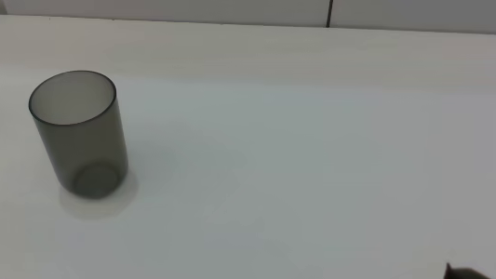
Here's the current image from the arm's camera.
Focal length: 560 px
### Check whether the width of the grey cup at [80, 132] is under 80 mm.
yep

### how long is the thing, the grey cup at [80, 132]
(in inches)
4.2

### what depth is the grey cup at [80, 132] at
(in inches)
16.6

